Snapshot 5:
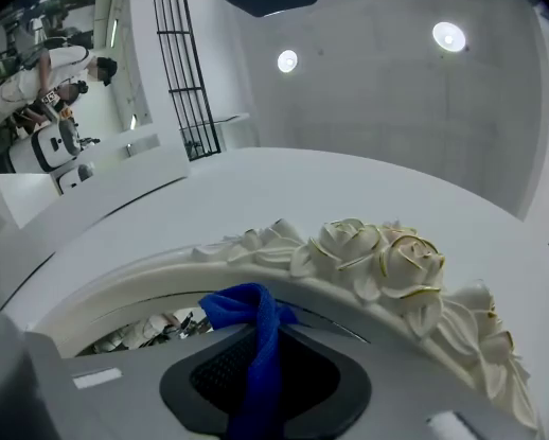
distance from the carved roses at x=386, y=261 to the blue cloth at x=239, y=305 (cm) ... 11
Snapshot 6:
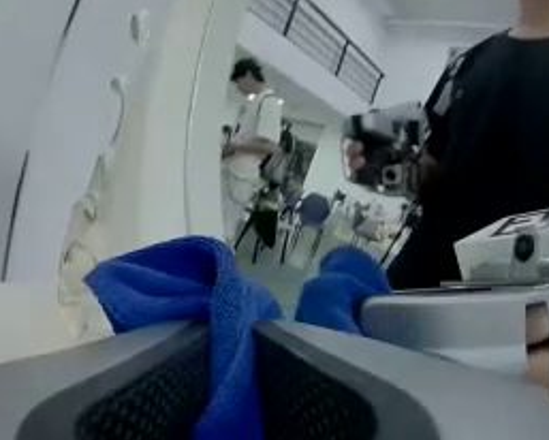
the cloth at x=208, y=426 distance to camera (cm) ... 9
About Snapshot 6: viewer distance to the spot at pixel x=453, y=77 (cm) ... 58
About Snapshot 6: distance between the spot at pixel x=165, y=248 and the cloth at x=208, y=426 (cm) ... 6
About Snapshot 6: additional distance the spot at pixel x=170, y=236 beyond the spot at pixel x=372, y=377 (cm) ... 12
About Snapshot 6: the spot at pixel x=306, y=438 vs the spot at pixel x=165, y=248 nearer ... spot at pixel x=306, y=438
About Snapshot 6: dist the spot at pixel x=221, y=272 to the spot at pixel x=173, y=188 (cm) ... 11
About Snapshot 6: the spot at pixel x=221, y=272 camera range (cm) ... 11
